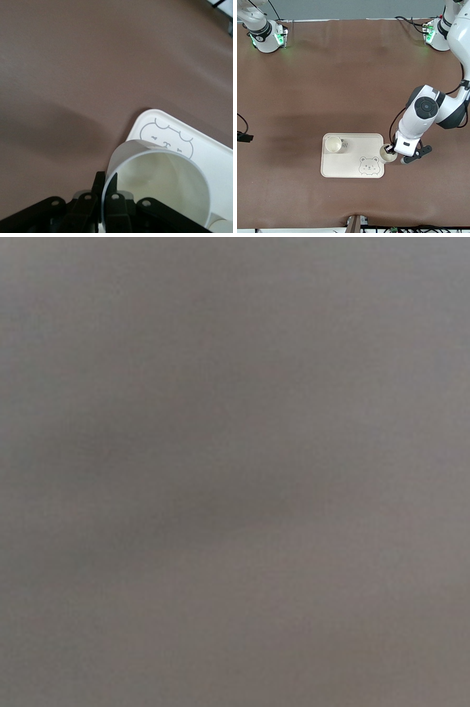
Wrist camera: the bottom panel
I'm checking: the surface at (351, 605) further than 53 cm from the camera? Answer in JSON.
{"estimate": false}
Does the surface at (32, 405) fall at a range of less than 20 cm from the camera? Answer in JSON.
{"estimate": false}
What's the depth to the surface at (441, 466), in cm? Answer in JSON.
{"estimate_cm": 37.6}
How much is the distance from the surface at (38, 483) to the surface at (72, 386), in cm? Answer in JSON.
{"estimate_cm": 5.2}
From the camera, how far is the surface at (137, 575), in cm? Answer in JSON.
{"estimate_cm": 40.8}
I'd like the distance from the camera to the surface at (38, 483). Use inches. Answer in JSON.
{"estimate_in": 15.6}
